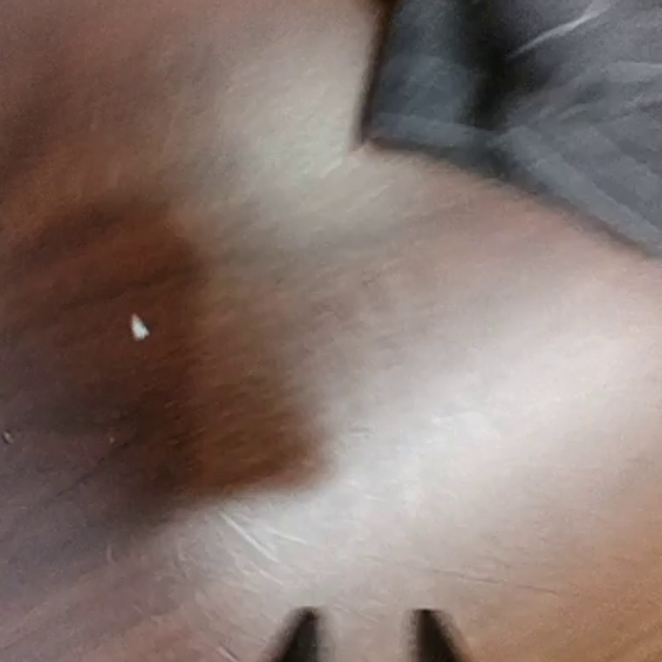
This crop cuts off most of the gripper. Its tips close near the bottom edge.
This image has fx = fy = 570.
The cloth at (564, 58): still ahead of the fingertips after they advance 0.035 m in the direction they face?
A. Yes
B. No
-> A.
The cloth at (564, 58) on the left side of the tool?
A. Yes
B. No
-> B.
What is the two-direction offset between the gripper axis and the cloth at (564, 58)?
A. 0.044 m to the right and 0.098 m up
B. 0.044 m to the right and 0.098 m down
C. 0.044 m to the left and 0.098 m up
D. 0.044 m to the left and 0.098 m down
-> A.
